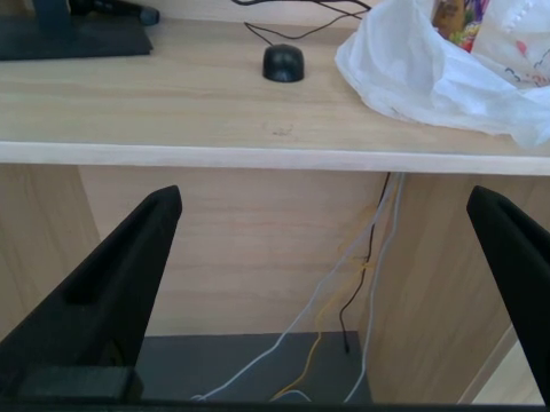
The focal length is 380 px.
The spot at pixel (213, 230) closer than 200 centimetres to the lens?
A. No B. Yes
B. Yes
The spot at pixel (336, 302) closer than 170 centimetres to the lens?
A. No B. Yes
B. Yes
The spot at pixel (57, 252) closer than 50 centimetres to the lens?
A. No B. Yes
A. No
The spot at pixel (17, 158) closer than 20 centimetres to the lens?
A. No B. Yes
A. No
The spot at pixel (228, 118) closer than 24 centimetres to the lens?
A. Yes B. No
B. No
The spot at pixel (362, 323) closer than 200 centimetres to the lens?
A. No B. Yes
B. Yes
